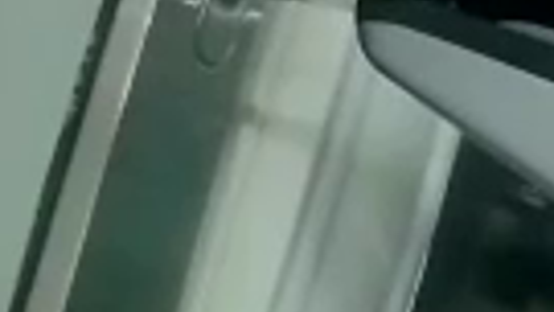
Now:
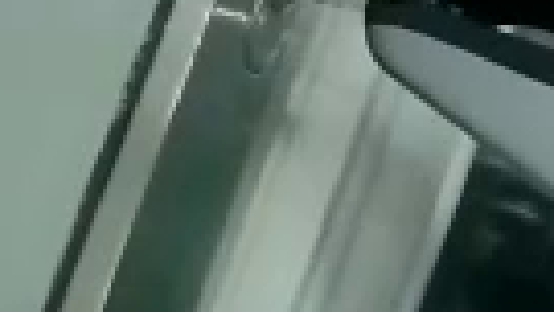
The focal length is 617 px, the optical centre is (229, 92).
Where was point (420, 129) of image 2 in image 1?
[398, 116]
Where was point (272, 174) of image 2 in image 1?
[245, 166]
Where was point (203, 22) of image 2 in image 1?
[151, 3]
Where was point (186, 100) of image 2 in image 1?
[140, 86]
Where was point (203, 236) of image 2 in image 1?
[173, 228]
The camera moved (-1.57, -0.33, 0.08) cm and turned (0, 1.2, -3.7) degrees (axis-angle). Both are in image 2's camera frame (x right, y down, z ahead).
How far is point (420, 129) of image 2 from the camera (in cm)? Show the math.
In image 1: (398, 116)
Lens distortion: small
With the camera's turn undone = (398, 116) rotated by (0, -1.2, 3.7) degrees = (382, 126)
Shift in x = 382 - 420 = -38 px
Pixels from centre = 382 - 229 = 153 px
Depth = (focal length × move right - pixels from centre × move ahead) / shift = (617 × (-1.57) - 153 × 0.08) / (-38) = (-968.69 - 12.24) / (-38) = -980.93 / (-38) = 25.8 cm
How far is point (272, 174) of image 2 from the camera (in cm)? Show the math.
In image 1: (245, 166)
Lens distortion: small
With the camera's turn undone = (245, 166) rotated by (0, -1.2, 3.7) degrees = (227, 166)
Shift in x = 227 - 272 = -45 px
Pixels from centre = 227 - 229 = -2 px
Depth = (focal length × move right - pixels from centre × move ahead) / shift = (617 × (-1.57) - (-2) × 0.08) / (-45) = (-968.69 - (-0.16)) / (-45) = -968.53 / (-45) = 21.5 cm
